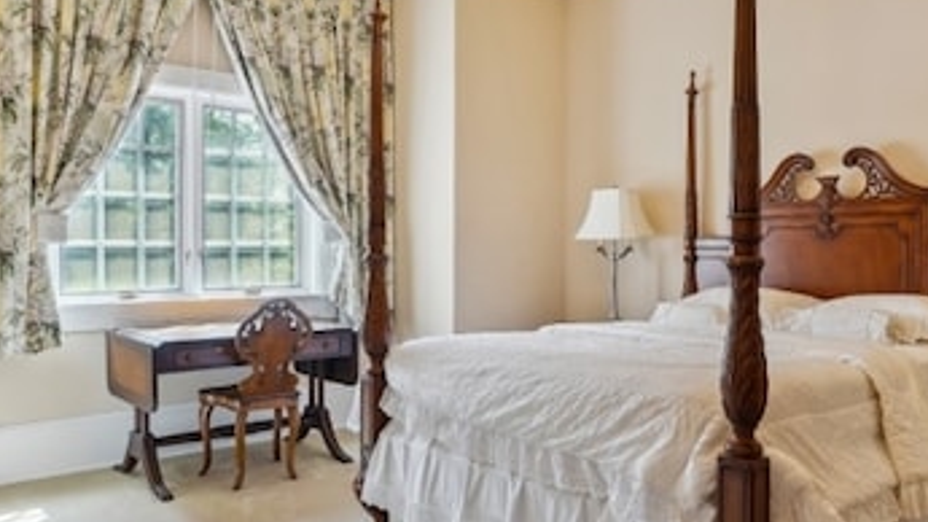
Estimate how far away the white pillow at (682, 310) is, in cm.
395.6
